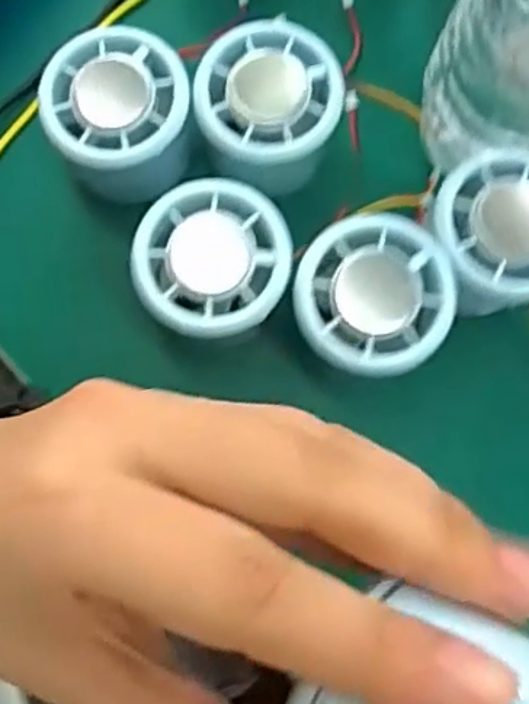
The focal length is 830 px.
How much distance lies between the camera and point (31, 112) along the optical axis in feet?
1.184

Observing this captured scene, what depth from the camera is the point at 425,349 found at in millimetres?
297

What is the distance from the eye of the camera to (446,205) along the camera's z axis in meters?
0.303

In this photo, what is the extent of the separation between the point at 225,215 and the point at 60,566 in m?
0.169

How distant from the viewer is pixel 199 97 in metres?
0.305

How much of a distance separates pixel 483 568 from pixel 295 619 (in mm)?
39

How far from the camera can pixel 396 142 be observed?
1.233ft

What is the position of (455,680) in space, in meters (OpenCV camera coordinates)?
(0.031, 0.052, 0.142)

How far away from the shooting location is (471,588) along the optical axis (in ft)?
0.530

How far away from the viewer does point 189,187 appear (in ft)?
0.985

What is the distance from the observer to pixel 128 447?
0.543 feet

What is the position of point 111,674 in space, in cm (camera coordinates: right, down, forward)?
(-3.2, 6.5, 18.0)

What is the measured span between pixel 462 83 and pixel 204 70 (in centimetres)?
10.1

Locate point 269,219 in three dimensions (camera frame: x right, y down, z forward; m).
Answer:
(0.002, -0.050, 0.300)

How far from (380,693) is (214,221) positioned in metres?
0.188

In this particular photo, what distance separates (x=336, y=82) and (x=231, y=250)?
0.078 metres

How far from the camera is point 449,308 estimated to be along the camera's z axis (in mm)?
299
